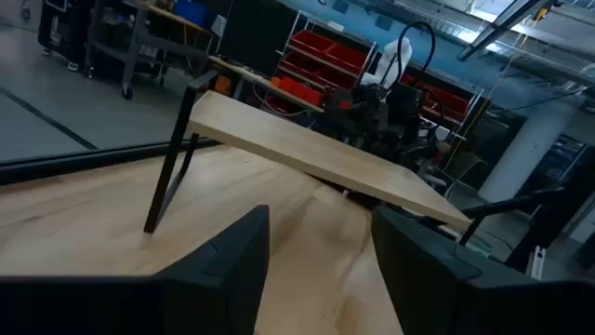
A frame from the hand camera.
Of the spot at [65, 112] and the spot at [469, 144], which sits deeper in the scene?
spot at [469, 144]
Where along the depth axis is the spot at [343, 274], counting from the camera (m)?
0.44
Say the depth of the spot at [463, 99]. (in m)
3.65
